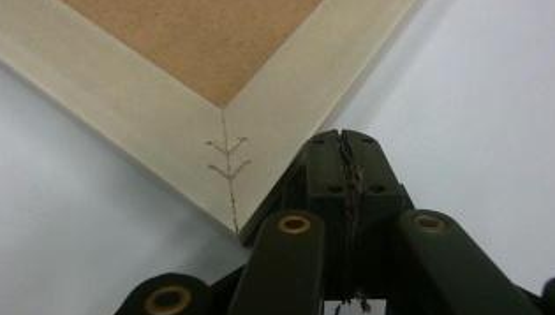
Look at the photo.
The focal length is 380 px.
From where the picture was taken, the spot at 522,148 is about 0.14 m away.
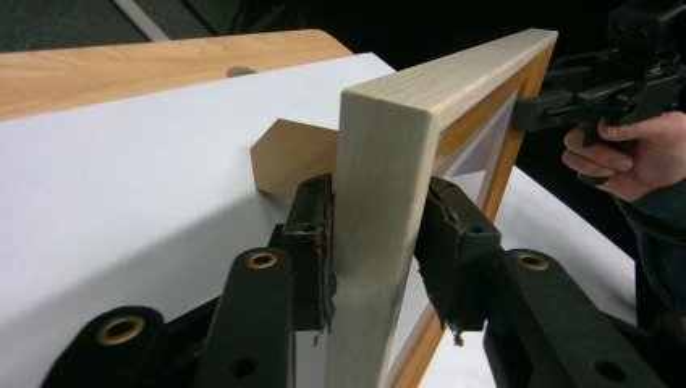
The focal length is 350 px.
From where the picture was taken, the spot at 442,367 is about 0.25 m away.
